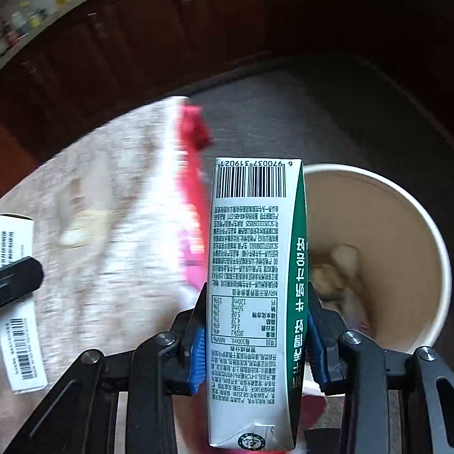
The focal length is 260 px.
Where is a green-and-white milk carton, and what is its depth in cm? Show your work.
Position in the image: (257, 297)
Edges: (207, 304), (308, 306)
Span in pixels = sqrt((308 - 207)^2 + (306 - 304)^2) = 101 px
Real span ≈ 3.6 cm
Distance from the camera = focal length * real span / span in pixels = 260 * 3.6 / 101 = 9.3 cm
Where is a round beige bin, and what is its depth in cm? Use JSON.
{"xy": [387, 259], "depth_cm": 36.2}
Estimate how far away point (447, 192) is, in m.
0.744
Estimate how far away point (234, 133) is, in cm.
104.3
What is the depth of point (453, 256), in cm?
64.2
